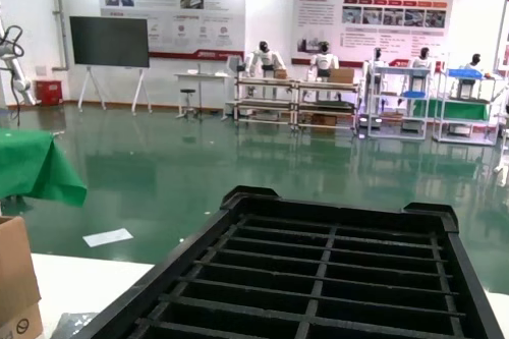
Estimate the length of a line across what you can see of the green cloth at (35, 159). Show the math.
Real span ~ 30.5 cm
Endpoints: (33, 196), (37, 131)
Span in pixels = sqrt((37 - 33)**2 + (196 - 131)**2) = 65 px
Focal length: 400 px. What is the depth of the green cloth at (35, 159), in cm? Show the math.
Depth = focal length * real span / span in pixels = 400 * 30.5 / 65 = 187.7 cm
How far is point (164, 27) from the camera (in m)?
7.483
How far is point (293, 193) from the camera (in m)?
3.696
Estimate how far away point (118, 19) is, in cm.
723.4
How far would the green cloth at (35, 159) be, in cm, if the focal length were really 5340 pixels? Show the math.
Depth = focal length * real span / span in pixels = 5340 * 30.5 / 65 = 2505.7 cm
